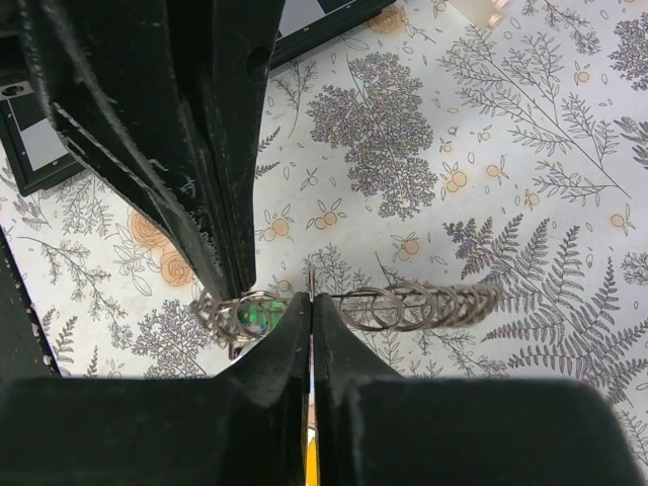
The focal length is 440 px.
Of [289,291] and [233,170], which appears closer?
[233,170]

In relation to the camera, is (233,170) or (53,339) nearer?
(233,170)

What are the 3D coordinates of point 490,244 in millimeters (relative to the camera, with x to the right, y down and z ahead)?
(115, 1, 305)

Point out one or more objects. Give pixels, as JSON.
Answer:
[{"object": "green key", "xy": [259, 317]}]

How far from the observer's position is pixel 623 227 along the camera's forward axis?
29.8 cm

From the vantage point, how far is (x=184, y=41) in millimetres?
104

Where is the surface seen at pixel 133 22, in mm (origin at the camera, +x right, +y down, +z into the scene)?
(-36, -42, 82)

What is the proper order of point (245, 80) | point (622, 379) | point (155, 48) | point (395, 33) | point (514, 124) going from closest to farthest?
1. point (155, 48)
2. point (245, 80)
3. point (622, 379)
4. point (514, 124)
5. point (395, 33)

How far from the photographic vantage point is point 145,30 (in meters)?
0.09

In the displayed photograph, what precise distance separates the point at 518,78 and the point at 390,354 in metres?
0.22

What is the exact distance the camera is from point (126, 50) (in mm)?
86

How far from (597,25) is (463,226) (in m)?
0.18

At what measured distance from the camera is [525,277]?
0.30 meters

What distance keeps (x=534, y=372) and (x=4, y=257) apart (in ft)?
1.31

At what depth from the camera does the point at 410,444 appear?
0.100 ft

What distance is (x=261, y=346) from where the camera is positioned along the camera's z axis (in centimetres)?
9.5

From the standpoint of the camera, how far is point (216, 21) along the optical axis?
0.09 meters

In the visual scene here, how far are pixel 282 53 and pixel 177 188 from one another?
0.808 ft
